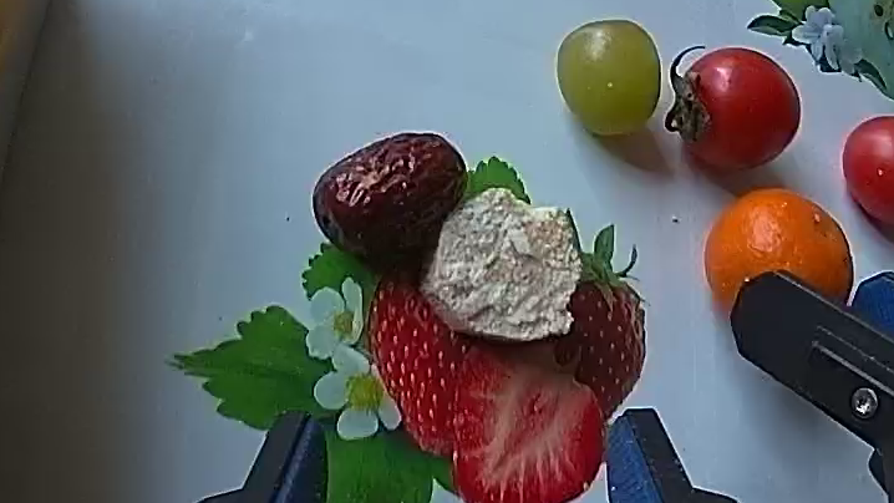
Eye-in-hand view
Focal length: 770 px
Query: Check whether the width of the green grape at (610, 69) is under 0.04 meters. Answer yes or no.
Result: Yes.
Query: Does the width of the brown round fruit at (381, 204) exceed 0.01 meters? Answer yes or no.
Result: Yes.
